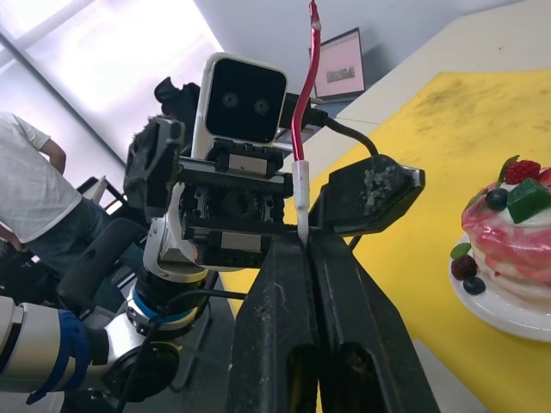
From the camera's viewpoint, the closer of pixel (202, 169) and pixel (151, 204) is pixel (151, 204).
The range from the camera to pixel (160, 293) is 0.302 metres.
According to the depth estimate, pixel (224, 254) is 0.156 metres from the camera.
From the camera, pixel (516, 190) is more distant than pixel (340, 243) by 0.113 metres.
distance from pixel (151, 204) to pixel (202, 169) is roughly 0.045 metres
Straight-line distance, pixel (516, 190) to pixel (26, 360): 0.356 metres.
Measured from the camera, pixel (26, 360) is 0.248 metres away.
